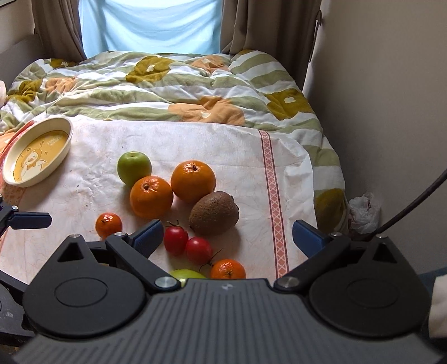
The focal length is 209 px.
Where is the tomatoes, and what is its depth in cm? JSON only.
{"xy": [200, 250], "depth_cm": 22.1}
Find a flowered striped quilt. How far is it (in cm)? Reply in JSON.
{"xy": [168, 82], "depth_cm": 82.6}
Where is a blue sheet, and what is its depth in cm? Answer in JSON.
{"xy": [151, 25], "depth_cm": 117.5}
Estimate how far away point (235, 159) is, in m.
0.354
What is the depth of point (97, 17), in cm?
104.5
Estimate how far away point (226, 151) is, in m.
0.366
